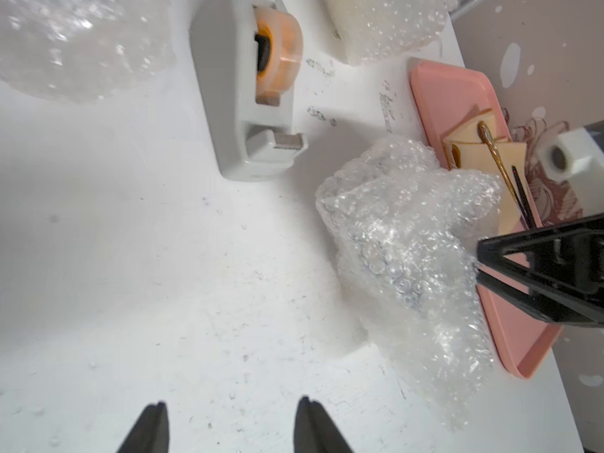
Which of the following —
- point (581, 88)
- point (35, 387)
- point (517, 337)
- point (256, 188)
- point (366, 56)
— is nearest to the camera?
point (35, 387)

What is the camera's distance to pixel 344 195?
0.787ft

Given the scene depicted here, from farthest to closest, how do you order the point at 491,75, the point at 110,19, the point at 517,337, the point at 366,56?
1. the point at 491,75
2. the point at 517,337
3. the point at 366,56
4. the point at 110,19

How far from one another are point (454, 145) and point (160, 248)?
0.384 m

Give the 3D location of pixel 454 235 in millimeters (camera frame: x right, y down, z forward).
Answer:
(100, 5, 270)

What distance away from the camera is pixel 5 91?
0.497ft

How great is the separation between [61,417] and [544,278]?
1.004 feet

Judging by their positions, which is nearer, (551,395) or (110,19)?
(110,19)

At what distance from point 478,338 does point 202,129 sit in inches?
8.84

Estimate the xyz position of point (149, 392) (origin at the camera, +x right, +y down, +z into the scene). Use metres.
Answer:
(-0.079, 0.080, 0.176)

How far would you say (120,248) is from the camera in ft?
0.586

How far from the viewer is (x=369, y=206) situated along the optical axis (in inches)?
9.55

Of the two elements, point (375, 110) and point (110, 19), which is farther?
point (375, 110)

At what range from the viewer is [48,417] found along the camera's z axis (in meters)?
0.142

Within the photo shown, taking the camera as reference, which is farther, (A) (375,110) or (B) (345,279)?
(A) (375,110)

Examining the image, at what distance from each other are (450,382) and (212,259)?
0.165 m

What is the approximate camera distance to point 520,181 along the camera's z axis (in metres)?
0.642

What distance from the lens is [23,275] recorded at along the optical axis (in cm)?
14.4

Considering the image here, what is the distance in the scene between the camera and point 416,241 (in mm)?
251

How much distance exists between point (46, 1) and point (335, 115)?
272 millimetres

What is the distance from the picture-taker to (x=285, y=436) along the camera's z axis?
0.232 m

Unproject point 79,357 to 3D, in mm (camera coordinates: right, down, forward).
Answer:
(-105, 58, 155)

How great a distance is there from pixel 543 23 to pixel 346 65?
17.08 inches
